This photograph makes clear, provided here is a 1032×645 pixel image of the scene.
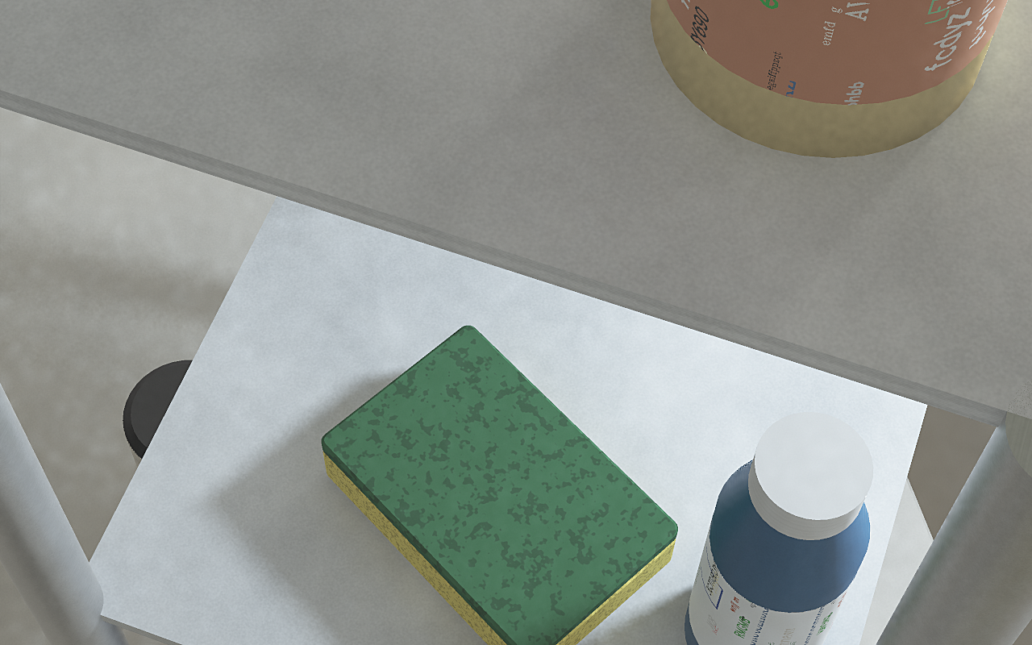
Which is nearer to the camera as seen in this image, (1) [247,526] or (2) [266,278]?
(1) [247,526]

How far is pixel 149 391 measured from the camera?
78.6cm

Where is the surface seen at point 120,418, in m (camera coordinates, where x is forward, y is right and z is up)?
(0.929, -0.200, -0.048)

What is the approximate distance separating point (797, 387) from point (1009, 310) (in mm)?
320

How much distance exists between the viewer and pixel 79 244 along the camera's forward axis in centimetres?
97.8

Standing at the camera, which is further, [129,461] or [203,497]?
[129,461]

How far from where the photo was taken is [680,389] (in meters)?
0.610

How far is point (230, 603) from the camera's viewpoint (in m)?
0.571

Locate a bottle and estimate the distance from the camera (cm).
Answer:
[784,538], 47.2 cm

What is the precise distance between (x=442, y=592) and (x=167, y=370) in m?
0.265

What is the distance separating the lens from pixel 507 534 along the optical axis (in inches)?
21.92

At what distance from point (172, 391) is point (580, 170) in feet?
1.673

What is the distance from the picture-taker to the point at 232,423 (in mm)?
601

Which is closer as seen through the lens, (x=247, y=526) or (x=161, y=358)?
(x=247, y=526)

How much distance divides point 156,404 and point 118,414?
6.09 inches

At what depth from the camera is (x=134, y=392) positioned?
78.8 cm

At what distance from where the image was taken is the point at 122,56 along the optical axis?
31.5 cm

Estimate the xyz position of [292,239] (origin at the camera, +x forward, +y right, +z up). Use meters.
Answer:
(0.636, -0.077, 0.029)
